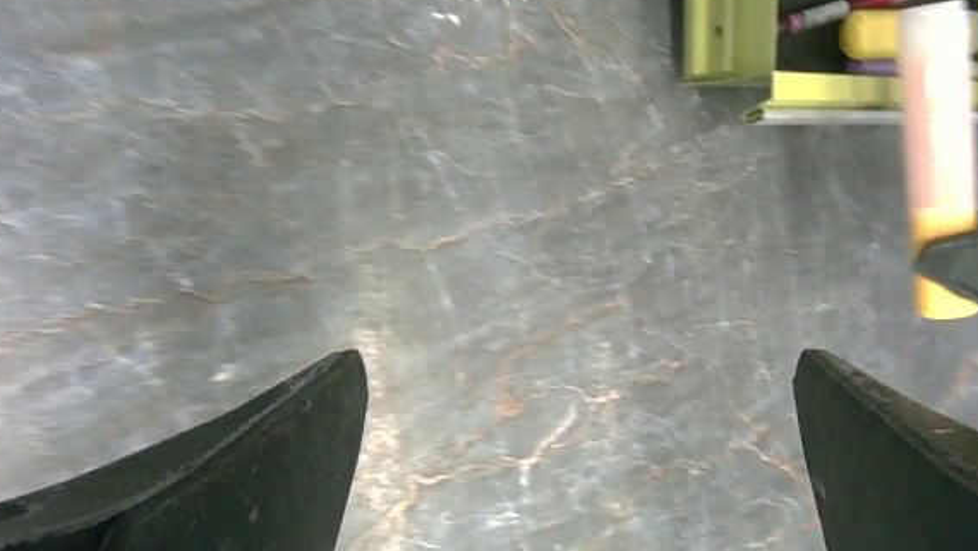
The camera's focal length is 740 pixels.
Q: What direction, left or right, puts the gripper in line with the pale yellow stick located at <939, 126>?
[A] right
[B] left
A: A
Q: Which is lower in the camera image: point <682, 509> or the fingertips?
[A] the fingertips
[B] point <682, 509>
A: B
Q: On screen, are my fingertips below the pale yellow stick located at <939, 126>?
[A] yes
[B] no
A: A
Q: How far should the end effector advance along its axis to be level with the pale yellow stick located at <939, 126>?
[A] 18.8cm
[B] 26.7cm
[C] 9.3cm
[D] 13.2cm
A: D
